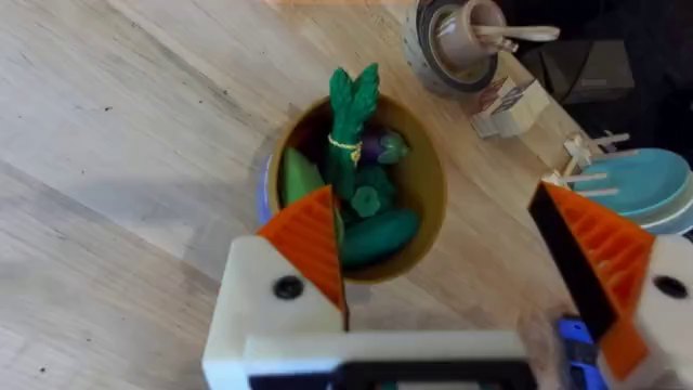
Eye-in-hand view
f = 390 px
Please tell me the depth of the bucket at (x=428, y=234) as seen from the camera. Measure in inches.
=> 12.2 inches
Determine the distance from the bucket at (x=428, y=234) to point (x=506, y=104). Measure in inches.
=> 9.1 inches
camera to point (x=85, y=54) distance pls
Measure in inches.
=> 12.1 inches
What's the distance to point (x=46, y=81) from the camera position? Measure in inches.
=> 11.6 inches
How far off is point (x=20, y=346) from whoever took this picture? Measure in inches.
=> 10.3 inches
